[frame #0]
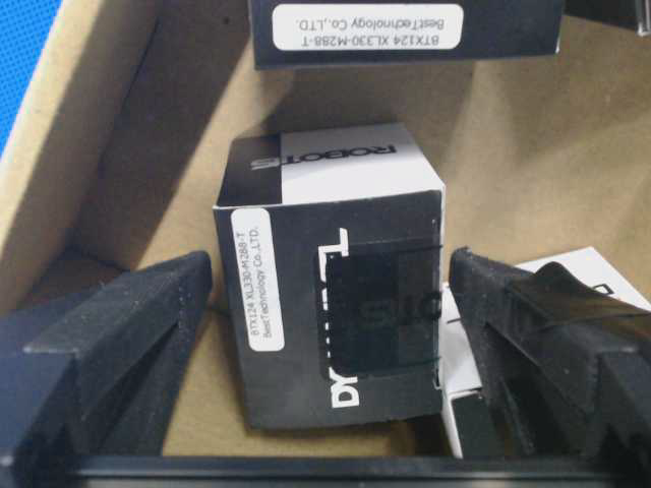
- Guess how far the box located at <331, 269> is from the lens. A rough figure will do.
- 14cm
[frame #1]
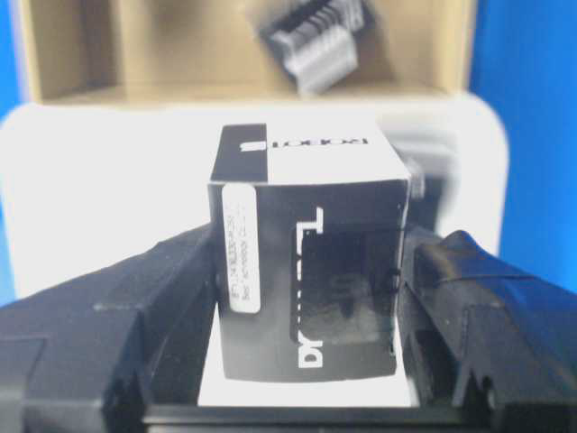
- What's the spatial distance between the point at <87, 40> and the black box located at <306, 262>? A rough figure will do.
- 27cm
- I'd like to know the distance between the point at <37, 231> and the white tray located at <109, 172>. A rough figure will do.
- 6cm
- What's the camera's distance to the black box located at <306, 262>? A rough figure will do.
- 14cm
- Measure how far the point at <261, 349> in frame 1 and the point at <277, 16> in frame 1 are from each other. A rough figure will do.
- 20cm
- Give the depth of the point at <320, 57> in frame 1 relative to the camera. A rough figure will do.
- 31cm
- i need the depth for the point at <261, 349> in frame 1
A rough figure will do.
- 16cm
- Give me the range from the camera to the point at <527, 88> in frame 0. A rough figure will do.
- 18cm
